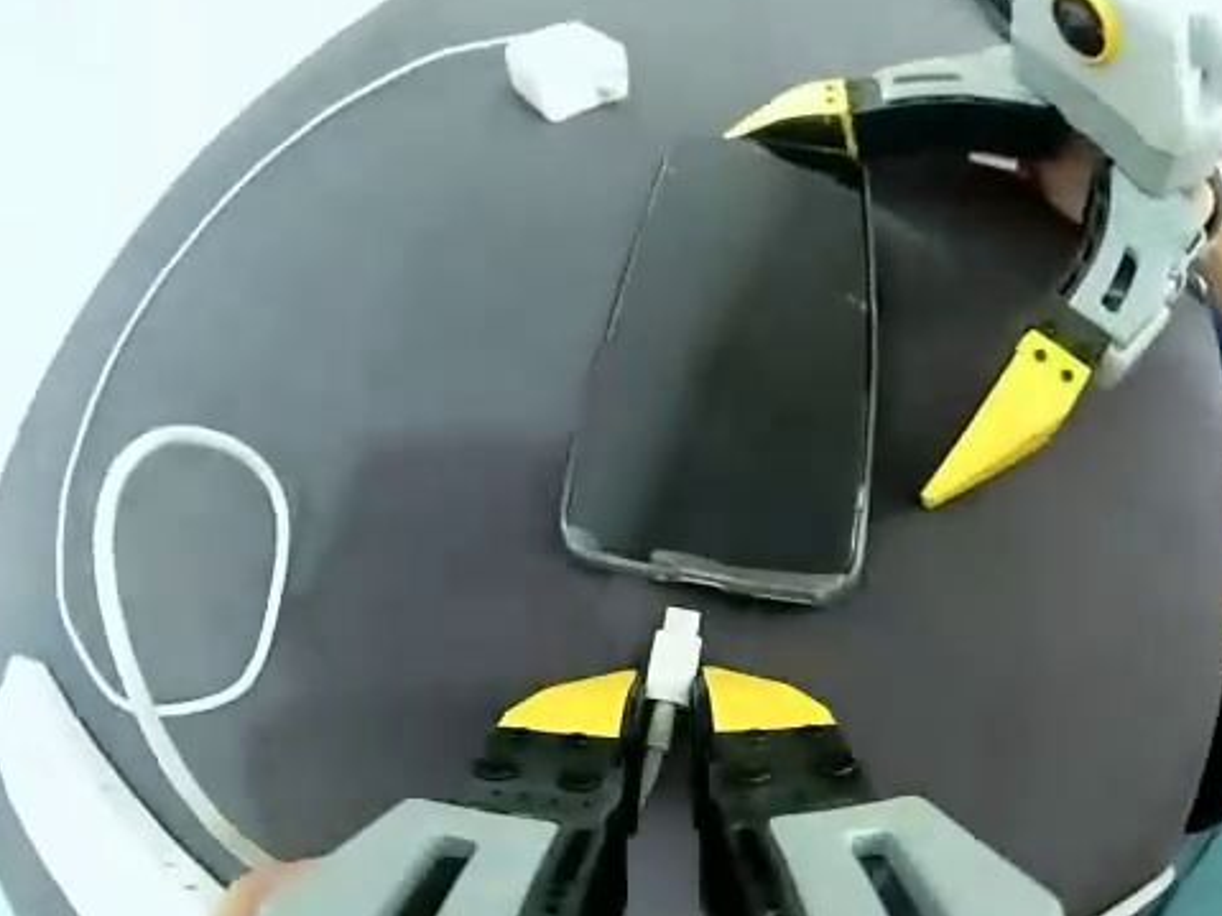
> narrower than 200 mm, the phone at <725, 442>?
yep
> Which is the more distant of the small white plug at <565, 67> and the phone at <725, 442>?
the small white plug
